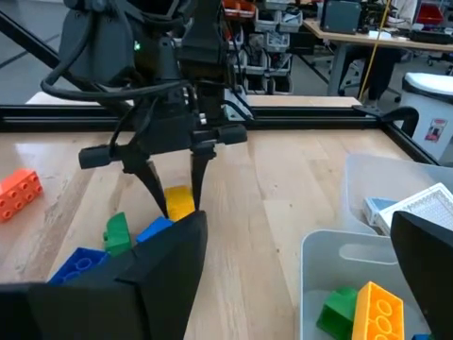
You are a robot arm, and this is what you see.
To switch this shot from landscape to portrait, suppose you rotate it a quarter turn to the right, clockwise. Would the green block at (x=336, y=320) then sit above or below the yellow block at (x=178, y=194)?
=> below
To bring the yellow block at (x=178, y=194) into the middle of the view after focusing on the green block at (x=336, y=320), should I tell the operator to pan left or right?
=> left
From which side should air be blown at the blue block at (x=86, y=258) to move it toward the photo's middle, right or left?
=> left
